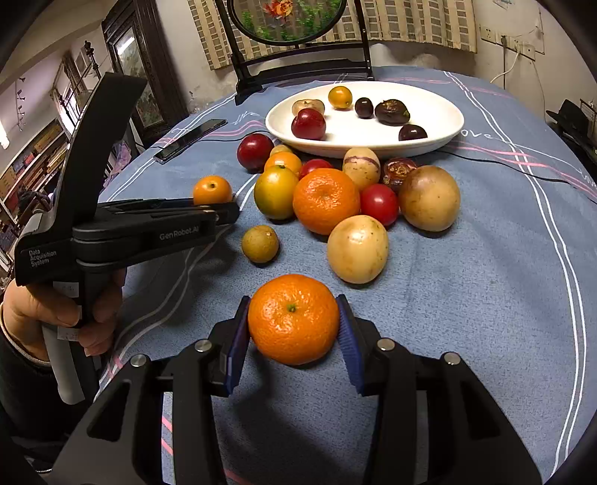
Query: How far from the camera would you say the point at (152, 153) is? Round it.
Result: 16 inches.
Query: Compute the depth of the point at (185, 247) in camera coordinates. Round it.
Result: 4 inches.
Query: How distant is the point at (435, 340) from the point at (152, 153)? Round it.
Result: 21 inches.
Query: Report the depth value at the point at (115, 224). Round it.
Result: 3 inches.
